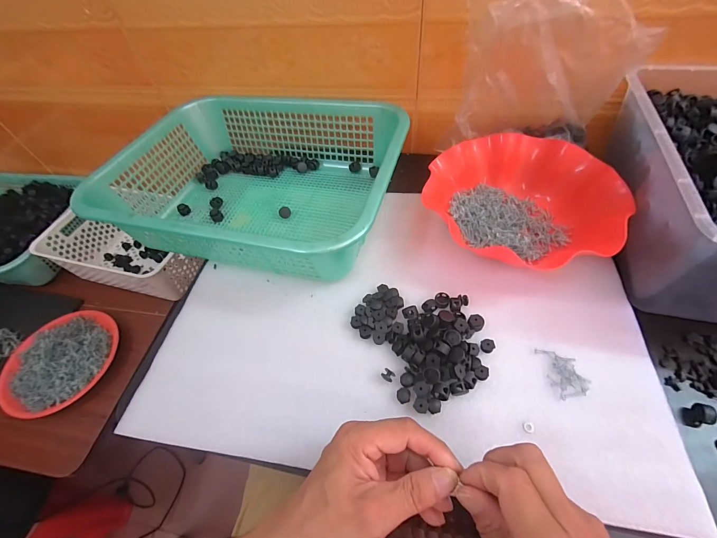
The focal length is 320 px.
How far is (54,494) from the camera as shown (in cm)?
73.8

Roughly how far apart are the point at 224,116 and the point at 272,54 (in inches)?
5.41

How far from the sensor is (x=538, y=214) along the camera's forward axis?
0.442 m

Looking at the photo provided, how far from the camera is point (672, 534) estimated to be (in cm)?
24.6

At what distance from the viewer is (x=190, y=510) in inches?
35.87

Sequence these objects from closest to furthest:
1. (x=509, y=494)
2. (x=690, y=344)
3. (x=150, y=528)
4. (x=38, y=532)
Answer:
(x=509, y=494) < (x=690, y=344) < (x=38, y=532) < (x=150, y=528)

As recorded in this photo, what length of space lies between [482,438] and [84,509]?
1038 mm

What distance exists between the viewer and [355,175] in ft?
1.752

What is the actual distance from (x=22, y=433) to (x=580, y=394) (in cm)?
81.3

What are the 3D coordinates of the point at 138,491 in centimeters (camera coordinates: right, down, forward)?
(-61.3, 62.0, 90.0)

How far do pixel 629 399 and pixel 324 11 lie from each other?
1.865ft

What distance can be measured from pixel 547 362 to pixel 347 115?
1.392ft

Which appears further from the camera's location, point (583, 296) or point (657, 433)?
point (583, 296)

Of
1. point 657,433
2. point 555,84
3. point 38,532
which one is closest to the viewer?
point 657,433

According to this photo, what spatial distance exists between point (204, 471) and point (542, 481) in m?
1.049

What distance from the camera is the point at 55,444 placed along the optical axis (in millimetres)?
525

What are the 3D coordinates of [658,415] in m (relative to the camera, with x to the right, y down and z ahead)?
(0.271, 0.133, 0.292)

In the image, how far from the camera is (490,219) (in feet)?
1.407

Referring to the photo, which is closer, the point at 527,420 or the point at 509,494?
the point at 509,494

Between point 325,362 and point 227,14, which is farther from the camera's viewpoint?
point 227,14

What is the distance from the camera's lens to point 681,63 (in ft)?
1.301

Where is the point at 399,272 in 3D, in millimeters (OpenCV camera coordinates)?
(52, 5, 412)

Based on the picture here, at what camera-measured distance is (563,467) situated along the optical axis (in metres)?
0.277
